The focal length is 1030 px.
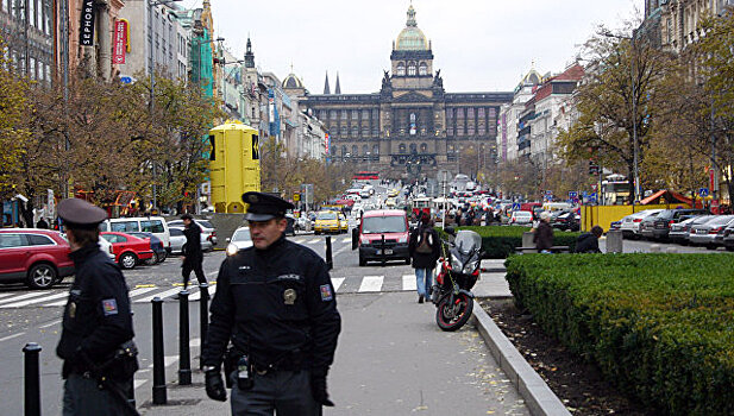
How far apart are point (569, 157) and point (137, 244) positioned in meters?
31.9

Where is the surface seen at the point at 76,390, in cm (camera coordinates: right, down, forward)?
(-164, 103, 581)

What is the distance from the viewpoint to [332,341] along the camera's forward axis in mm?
5715

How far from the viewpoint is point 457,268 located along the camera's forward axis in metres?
14.9

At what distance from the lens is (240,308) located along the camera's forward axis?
18.8 ft

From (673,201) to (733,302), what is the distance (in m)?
53.4

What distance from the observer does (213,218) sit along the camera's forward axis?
4444cm

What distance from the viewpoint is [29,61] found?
4991 cm

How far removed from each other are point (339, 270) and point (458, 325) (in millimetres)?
15797

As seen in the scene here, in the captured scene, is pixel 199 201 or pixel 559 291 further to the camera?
pixel 199 201

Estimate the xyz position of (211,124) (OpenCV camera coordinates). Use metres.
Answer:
(-8.82, -4.75, 58.22)

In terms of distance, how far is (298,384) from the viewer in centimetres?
559

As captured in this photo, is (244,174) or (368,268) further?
(244,174)

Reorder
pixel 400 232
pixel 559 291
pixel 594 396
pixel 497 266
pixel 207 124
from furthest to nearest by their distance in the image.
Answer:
pixel 207 124
pixel 400 232
pixel 497 266
pixel 559 291
pixel 594 396

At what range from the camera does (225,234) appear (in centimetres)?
4603

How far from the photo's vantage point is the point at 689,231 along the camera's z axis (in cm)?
4084

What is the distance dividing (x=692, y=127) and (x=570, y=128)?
10.4m

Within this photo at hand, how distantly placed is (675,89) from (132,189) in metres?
27.4

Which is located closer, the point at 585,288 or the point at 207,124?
the point at 585,288

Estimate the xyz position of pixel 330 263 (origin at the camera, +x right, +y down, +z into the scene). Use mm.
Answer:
(-1078, 1616, 30047)

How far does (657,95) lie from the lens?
56.9 meters

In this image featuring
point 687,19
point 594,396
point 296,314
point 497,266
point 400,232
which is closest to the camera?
point 296,314

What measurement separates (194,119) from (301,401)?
51.6 meters
